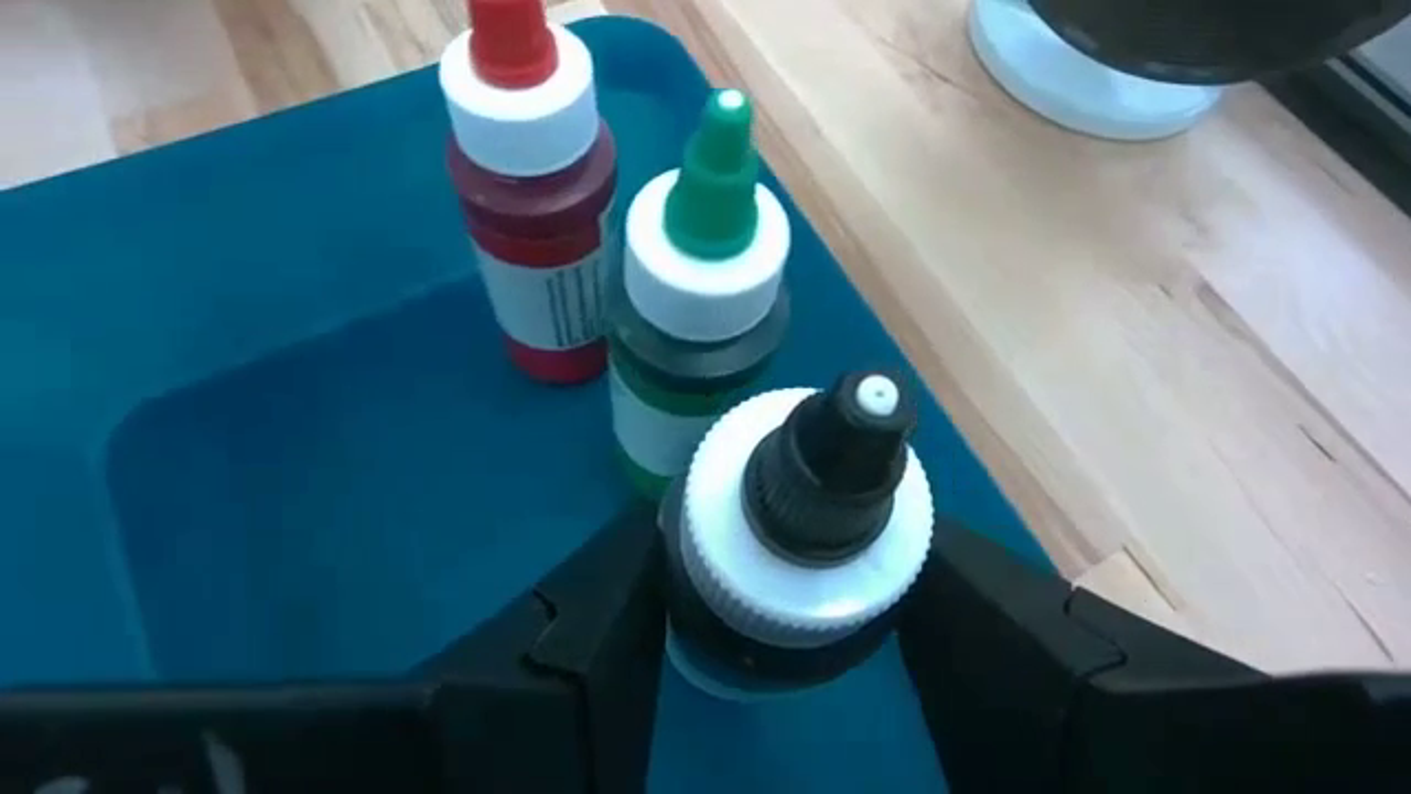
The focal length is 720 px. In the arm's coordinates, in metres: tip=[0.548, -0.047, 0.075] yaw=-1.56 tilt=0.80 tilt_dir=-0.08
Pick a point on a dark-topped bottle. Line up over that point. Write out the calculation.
Dark-topped bottle: pixel (805, 512)
Going straight down, the gripper lands at: (776, 523)
Gap right in the image ≈ -0.003 m
Gap up in the image ≈ -0.008 m
Image right, in the arm's axes = (cos(yaw), sin(yaw)) = (cos(-1.56), sin(-1.56)) = (0.011, -1.000)
Image up, in the arm's axes = (-sin(yaw), cos(yaw)) = (1.000, 0.011)
Move = gap right · image right + gap up · image up = -0.003 · (0.011, -1.000) + (-0.008) · (1.000, 0.011) = (-0.008, 0.003) m
New position = tip + move = (0.548, -0.047) + (-0.008, 0.003) = (0.540, -0.044) m
Distance to move = √((-0.008)² + 0.003²) = 0.009 m
Lined up already (within 0.02 m)? 0.009 < 0.02, so yes
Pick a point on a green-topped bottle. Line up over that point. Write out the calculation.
Green-topped bottle: pixel (706, 276)
Going straight down, the gripper lands at: (776, 523)
Gap right in the image ≈ -0.012 m
Gap up in the image ≈ 0.035 m
Image right, in the arm's axes = (cos(yaw), sin(yaw)) = (cos(-1.56), sin(-1.56)) = (0.011, -1.000)
Image up, in the arm's axes = (-sin(yaw), cos(yaw)) = (1.000, 0.011)
Move = gap right · image right + gap up · image up = -0.012 · (0.011, -1.000) + 0.035 · (1.000, 0.011) = (0.035, 0.012) m
New position = tip + move = (0.548, -0.047) + (0.035, 0.012) = (0.583, -0.035) m
Distance to move = √(0.035² + 0.012²) = 0.037 m
Lined up already (within 0.02 m)? 0.037 ≥ 0.02, so no
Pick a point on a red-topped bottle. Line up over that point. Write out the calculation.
Red-topped bottle: pixel (521, 188)
Going straight down, the gripper lands at: (776, 523)
Gap right in the image ≈ -0.045 m
Gap up in the image ≈ 0.063 m
Image right, in the arm's axes = (cos(yaw), sin(yaw)) = (cos(-1.56), sin(-1.56)) = (0.011, -1.000)
Image up, in the arm's axes = (-sin(yaw), cos(yaw)) = (1.000, 0.011)
Move = gap right · image right + gap up · image up = -0.045 · (0.011, -1.000) + 0.063 · (1.000, 0.011) = (0.063, 0.046) m
New position = tip + move = (0.548, -0.047) + (0.063, 0.046) = (0.611, -0.001) m
Distance to move = √(0.063² + 0.046²) = 0.078 m
Lined up already (within 0.02 m)? 0.078 ≥ 0.02, so no
